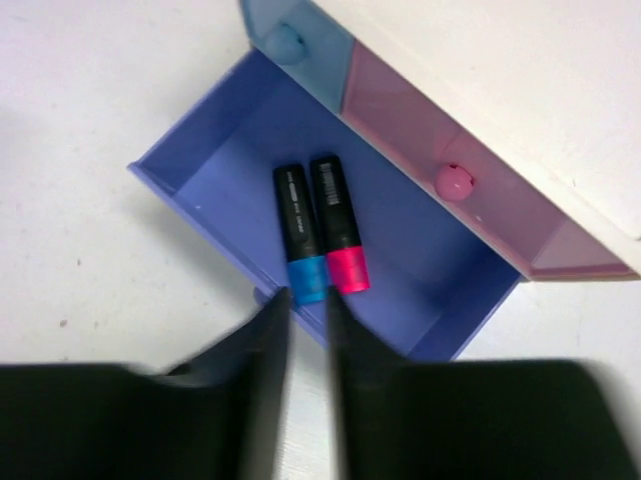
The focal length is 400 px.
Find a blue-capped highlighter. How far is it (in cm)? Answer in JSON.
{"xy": [301, 239], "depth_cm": 29.1}
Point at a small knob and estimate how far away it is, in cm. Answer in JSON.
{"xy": [455, 184], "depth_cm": 19.5}
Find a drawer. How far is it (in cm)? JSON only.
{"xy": [439, 280], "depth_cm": 31.0}
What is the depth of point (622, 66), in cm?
16.6
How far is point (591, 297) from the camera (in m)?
0.319
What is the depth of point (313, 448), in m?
0.294
